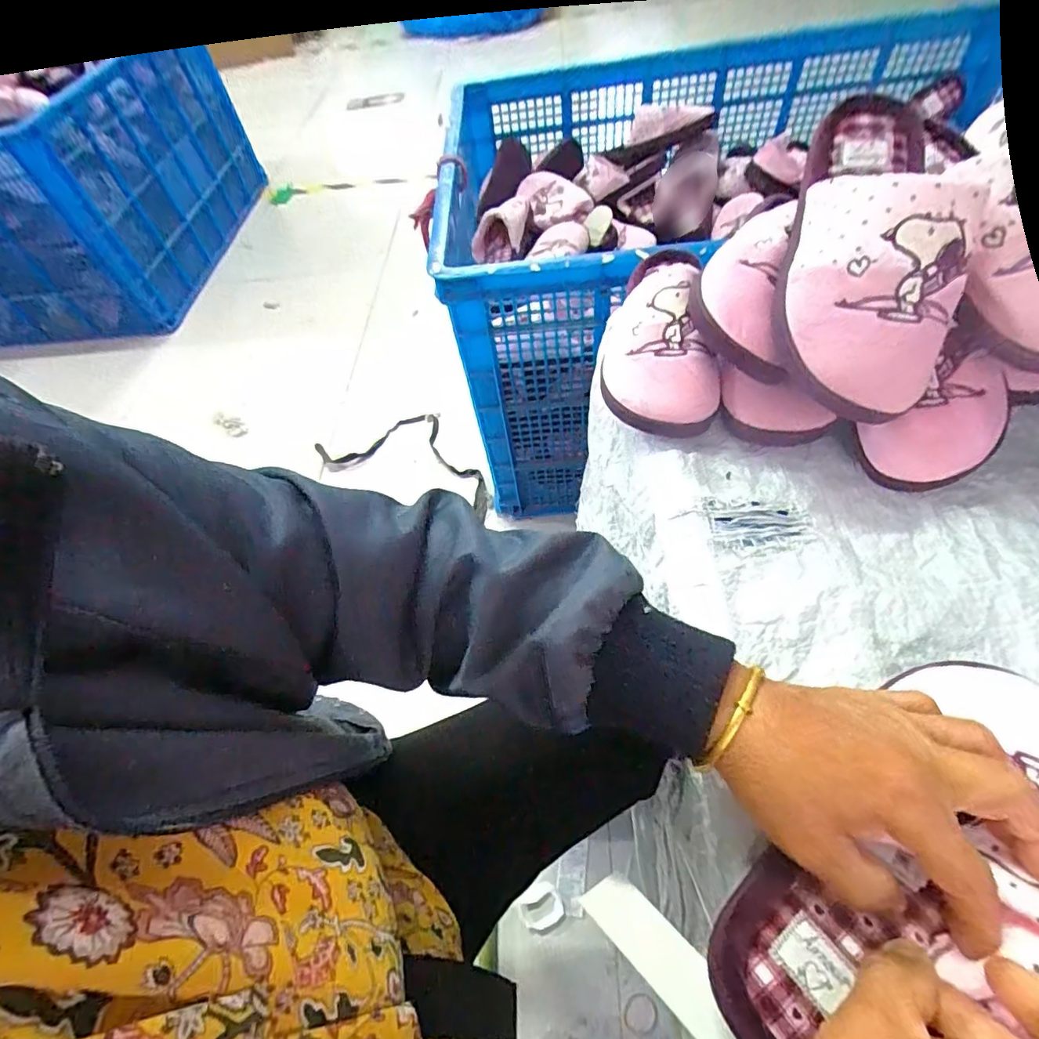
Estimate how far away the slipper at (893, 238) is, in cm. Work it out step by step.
Opposite edges: (915, 106), (838, 417)
Actual span parallel to the image plane ≈ 21.8 cm
Span in the image = sqrt((915 - 838)^2 + (417 - 106)^2) = 320 px
Focal length ≈ 530 px
Distance from the camera = focal length * actual span / span in the image = 530 * 21.8 / 320 = 36.1 cm
